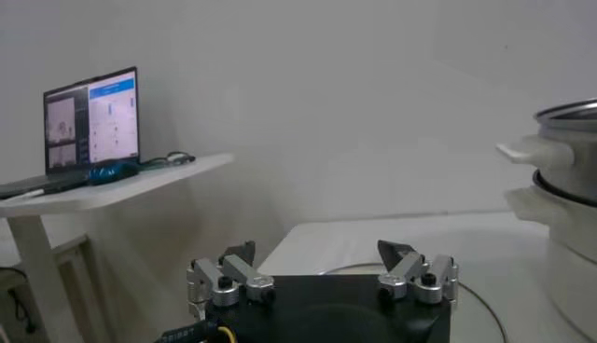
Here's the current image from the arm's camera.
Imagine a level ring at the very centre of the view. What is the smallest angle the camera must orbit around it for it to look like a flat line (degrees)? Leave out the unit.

11

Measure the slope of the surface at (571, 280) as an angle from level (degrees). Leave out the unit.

88

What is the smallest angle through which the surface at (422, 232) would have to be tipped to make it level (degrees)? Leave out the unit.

0

